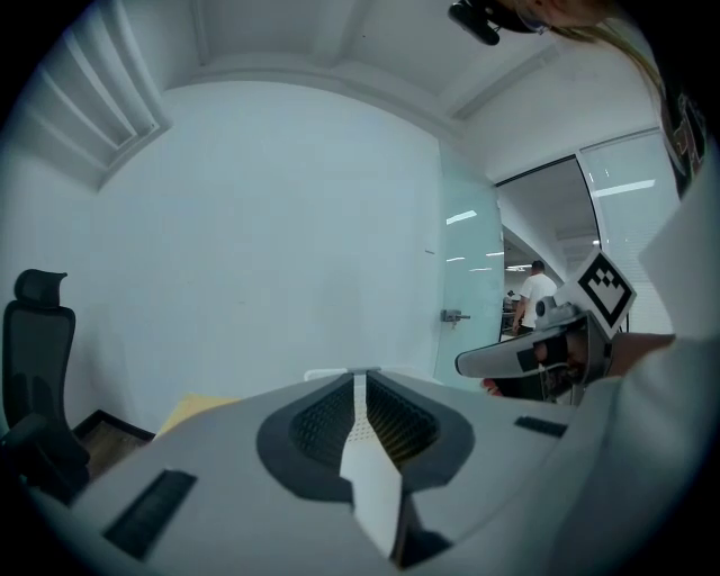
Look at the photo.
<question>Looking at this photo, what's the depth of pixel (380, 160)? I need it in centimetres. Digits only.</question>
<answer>93.1</answer>
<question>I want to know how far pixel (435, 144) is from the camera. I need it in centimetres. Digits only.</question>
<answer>112.6</answer>
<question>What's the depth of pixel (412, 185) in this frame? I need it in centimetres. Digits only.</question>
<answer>101.8</answer>
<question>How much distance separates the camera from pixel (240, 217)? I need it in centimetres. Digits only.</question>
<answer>66.5</answer>
